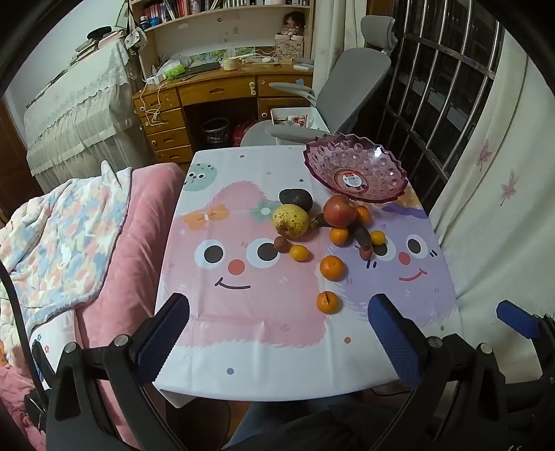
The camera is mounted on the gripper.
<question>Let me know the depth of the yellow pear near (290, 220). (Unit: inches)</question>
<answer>15.8 in</answer>
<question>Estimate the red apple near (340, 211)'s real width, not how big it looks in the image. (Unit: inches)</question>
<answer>2.3 in</answer>
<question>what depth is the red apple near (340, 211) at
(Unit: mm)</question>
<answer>383 mm</answer>
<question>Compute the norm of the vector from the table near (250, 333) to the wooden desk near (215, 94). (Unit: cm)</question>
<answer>129.2 cm</answer>
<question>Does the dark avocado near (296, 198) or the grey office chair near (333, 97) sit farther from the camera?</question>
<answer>the grey office chair</answer>
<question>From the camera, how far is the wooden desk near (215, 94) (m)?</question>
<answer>1.055 m</answer>
